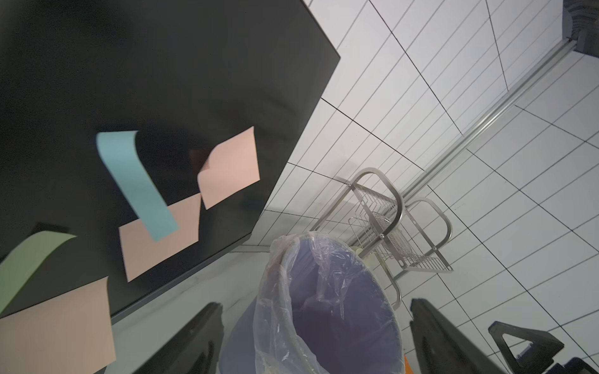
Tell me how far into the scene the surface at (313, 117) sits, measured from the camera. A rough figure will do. Estimated at 44 centimetres.
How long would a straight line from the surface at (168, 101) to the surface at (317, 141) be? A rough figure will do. 38 centimetres
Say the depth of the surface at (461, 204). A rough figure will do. It's about 69 centimetres away.
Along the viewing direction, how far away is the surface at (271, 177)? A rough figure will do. I'd estimate 35 centimetres.
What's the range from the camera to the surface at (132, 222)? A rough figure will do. Somewhere near 18 centimetres.
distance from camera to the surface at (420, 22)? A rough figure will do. About 40 centimetres from the camera.
